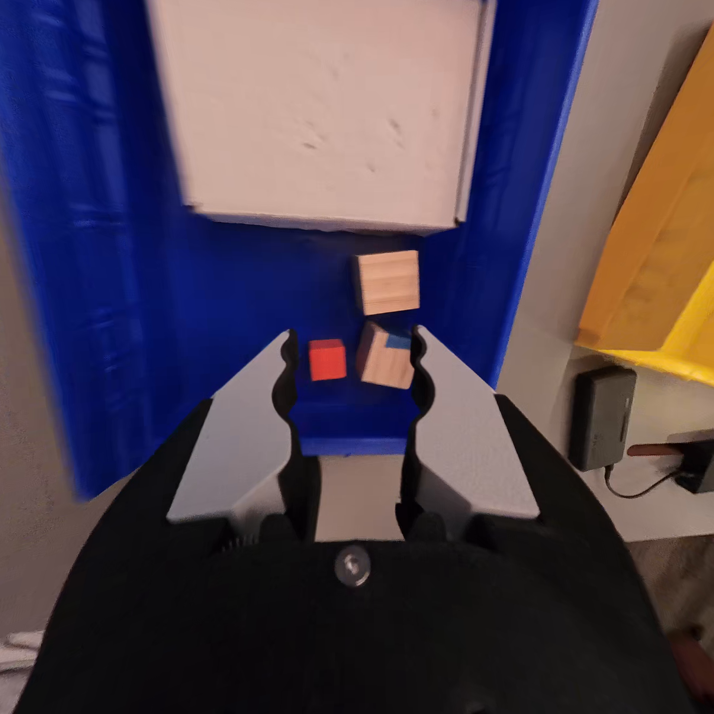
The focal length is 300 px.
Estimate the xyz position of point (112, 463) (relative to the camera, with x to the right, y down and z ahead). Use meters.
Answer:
(-0.134, 0.059, 0.165)

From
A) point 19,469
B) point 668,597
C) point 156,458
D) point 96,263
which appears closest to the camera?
point 156,458

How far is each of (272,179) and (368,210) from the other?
0.05 metres

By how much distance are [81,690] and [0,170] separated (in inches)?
6.03

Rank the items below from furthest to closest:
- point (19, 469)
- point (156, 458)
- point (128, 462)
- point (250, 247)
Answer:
point (19, 469), point (250, 247), point (128, 462), point (156, 458)

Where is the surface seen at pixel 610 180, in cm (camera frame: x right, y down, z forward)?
(21.0, -14.7, 24.9)

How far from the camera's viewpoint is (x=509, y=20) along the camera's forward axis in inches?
6.08

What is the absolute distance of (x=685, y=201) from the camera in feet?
0.78

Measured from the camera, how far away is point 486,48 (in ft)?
0.50

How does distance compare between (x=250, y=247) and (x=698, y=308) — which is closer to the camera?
(x=250, y=247)

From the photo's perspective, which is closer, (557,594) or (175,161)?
(557,594)

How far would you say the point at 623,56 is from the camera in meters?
0.22

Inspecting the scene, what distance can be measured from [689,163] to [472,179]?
0.692ft

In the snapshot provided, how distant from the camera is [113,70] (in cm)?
14.4

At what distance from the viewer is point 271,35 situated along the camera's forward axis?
0.14 m

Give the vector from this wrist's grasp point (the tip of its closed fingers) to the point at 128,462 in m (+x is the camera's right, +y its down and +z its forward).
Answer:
(-0.134, 0.076, 0.025)

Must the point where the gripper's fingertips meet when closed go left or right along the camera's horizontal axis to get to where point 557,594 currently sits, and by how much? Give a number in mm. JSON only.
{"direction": "right", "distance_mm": 35}

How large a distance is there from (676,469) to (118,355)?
67.0 centimetres

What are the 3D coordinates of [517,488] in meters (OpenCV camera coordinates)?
(0.035, 0.029, 0.066)

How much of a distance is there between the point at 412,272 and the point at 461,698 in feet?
0.63

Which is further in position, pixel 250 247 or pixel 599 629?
pixel 250 247

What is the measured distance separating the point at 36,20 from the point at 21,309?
175 mm

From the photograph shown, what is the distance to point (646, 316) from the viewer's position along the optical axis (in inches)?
9.51

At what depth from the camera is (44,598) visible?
11.02 inches

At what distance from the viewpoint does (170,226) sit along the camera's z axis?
200 millimetres

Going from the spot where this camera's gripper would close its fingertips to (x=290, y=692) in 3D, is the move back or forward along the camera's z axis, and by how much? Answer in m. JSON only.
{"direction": "back", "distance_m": 0.115}

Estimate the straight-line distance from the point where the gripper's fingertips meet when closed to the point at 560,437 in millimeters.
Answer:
360
